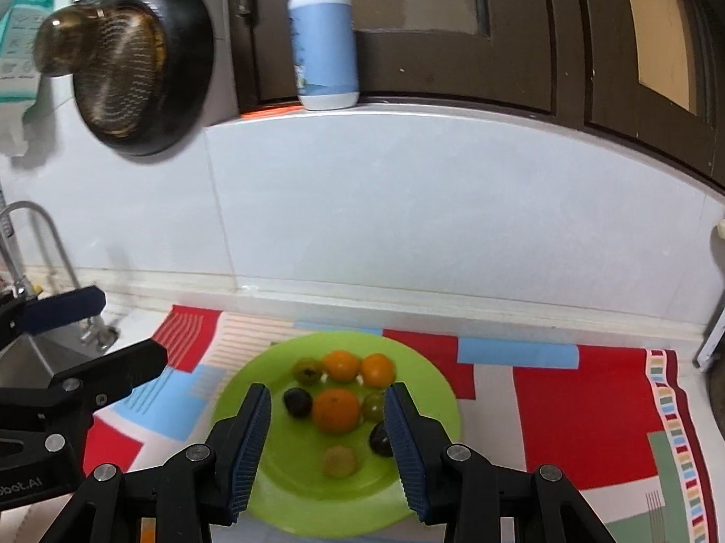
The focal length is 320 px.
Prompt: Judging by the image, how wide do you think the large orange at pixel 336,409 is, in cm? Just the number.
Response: 4.1

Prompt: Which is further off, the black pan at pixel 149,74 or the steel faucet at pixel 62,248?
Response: steel faucet

